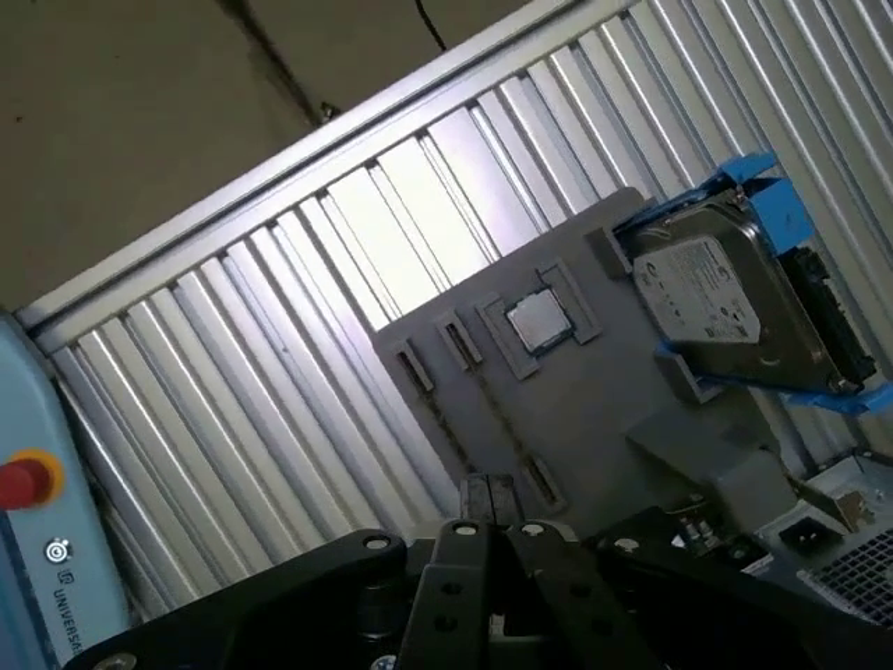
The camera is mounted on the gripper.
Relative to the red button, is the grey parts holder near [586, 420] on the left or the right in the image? right
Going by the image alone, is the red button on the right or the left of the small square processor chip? left
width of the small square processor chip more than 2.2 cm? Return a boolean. True
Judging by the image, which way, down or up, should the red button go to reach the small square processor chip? up
